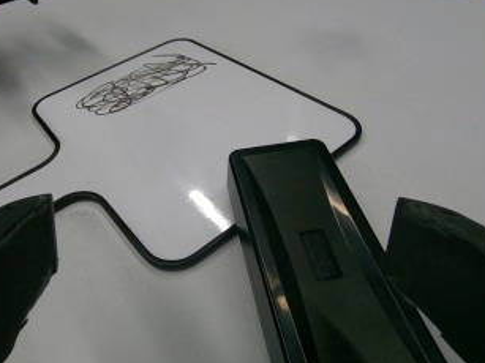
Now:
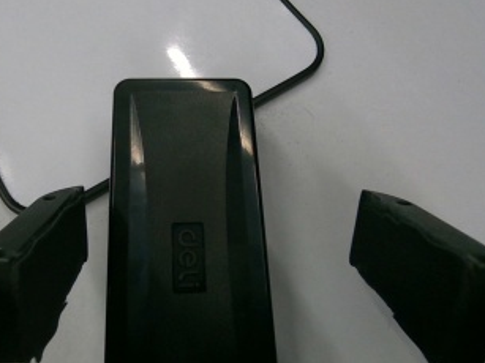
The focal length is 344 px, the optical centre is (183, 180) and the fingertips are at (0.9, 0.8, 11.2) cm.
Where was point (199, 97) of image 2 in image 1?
[291, 152]
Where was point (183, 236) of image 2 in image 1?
[310, 241]
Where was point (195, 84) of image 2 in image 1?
[285, 146]
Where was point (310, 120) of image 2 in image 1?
[368, 171]
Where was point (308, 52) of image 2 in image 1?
[349, 129]
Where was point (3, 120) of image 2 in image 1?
[134, 204]
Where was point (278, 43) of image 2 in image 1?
[325, 126]
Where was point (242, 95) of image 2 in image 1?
[321, 147]
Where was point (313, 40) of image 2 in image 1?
[350, 121]
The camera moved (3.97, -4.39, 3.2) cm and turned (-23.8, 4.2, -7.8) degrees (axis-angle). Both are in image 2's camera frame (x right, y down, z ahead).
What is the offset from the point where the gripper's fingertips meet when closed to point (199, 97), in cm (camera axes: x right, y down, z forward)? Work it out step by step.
Match in image 1: (291, 152)
Lens distortion: small
Without the rotation = (291, 152) rotated by (23.8, -4.2, 7.8) degrees = (288, 12)
Shift in x = 288 − 199 = 89 px
Pixels from centre = 288 − 183 = 105 px
Depth = (focal length × move right − pixels from centre × move ahead) / shift = (344 × 3.97 − 105 × 3.2) / 89 = (1365.68 − 336) / 89 = 1029.68 / 89 = 11.6 cm
Right of the camera = (x − centre x) × depth / focal length = (199 − 183) × 11.6 / 344 = 0.5 cm
Down from the camera = (y − centre y) × depth / focal length = (97 − 180) × 11.6 / 344 = -2.8 cm
Offset = (right, down, depth) − fingertips = (0.5, -2.8, 11.6) − (0.9, 0.8, 11.2) = (-0.4, -3.6, 0.4) cm
Between the fingers? no
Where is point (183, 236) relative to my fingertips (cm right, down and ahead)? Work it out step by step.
Match in image 1: (310, 241)
Lens distortion: small
Without the rotation = (310, 241) rotated by (23.8, -4.2, 7.8) degrees = (283, 111)
Shift in y = 111 − 236 = -125 px
Pixels from centre = 111 − 180 = -69 px
Depth = (focal length × move down − pixels from centre × move ahead) / shift = (344 × (-4.39) − (-69) × 3.2) / (-125) = (-1510.16 − (-220.8)) / (-125) = -1289.36 / (-125) = 10.3 cm
Right of the camera = (x − centre x) × depth / focal length = (183 − 183) × 10.3 / 344 = 0.0 cm
Down from the camera = (y − centre y) × depth / focal length = (236 − 180) × 10.3 / 344 = 1.7 cm
Offset = (right, down, depth) − fingertips = (0.0, 1.7, 10.3) − (0.9, 0.8, 11.2) = (-0.9, 0.9, -0.9) cm
Between the fingers? yes
